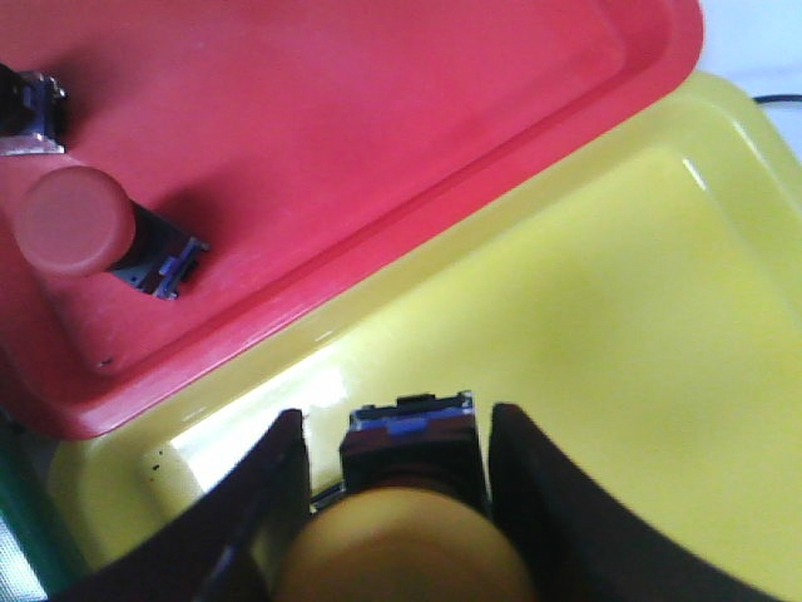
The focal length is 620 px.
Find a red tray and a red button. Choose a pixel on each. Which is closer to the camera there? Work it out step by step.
Red tray: at (316, 137), depth ≈ 29.0 cm
Red button: at (73, 222), depth ≈ 20.8 cm
Compare the depths: 20.8 < 29.0
Closer: red button
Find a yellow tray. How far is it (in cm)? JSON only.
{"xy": [619, 297], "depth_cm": 27.5}
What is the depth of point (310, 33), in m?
0.30
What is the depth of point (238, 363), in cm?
25.0
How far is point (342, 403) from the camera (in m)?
0.27
